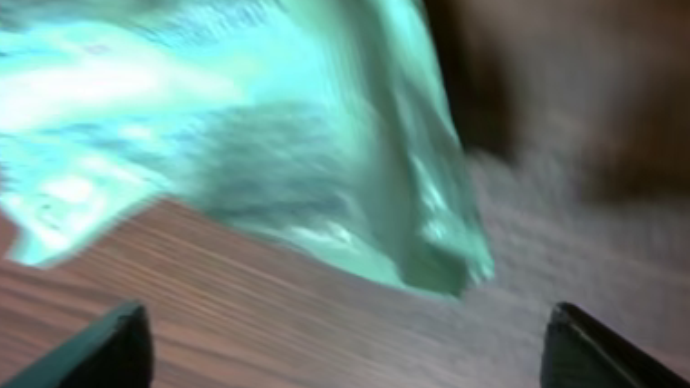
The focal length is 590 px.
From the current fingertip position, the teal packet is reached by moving 1.0 cm to the left, 3.2 cm up and 0.9 cm forward.
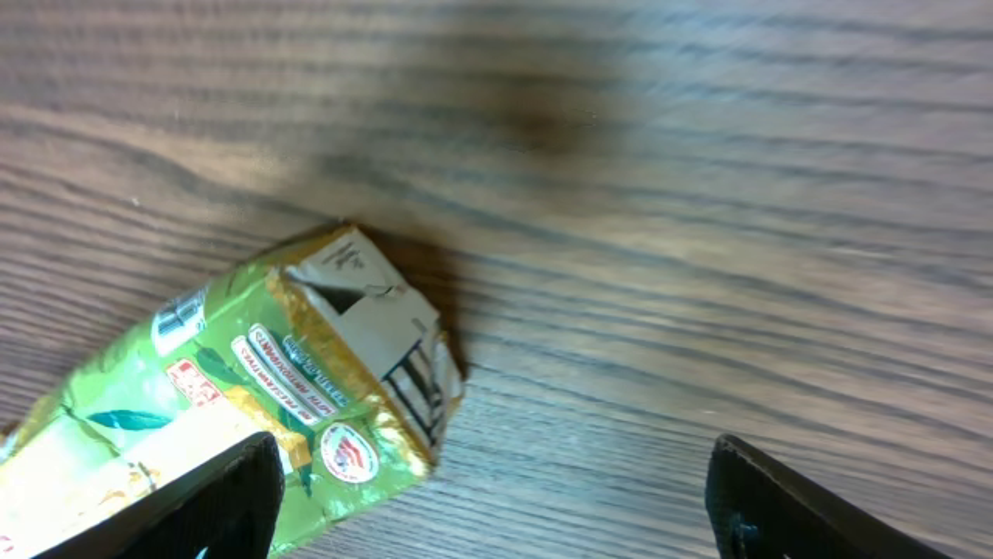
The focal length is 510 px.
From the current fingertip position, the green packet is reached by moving 3.9 cm to the left, 1.6 cm up and 1.3 cm forward.
